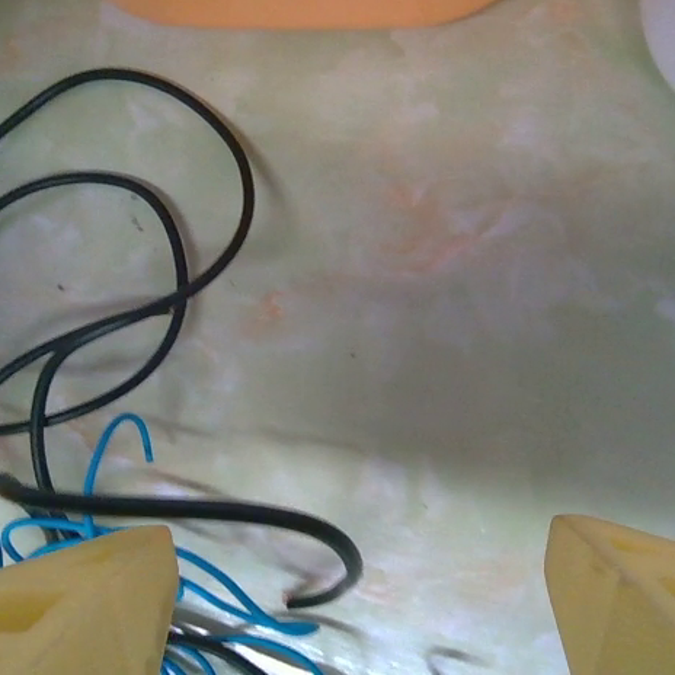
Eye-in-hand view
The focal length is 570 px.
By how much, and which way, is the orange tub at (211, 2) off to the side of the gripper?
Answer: left 37 millimetres
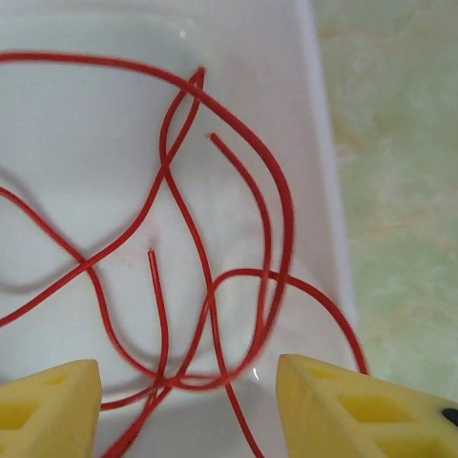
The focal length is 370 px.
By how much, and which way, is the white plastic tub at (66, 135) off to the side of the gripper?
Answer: left 54 millimetres
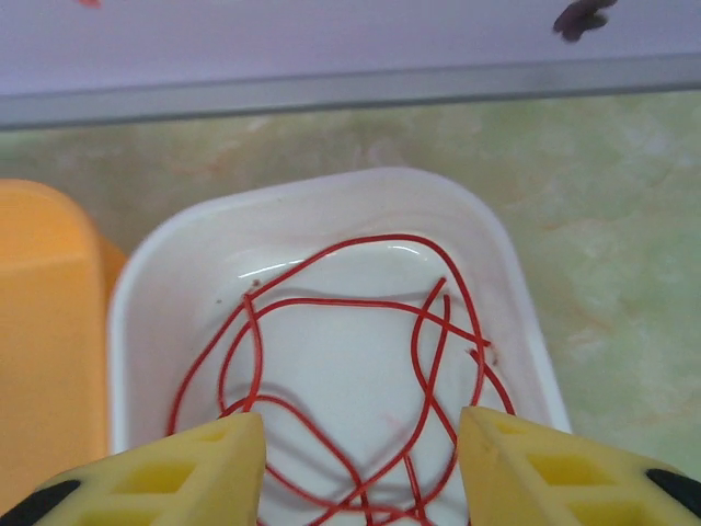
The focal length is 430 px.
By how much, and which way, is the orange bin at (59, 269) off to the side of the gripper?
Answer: left 167 millimetres
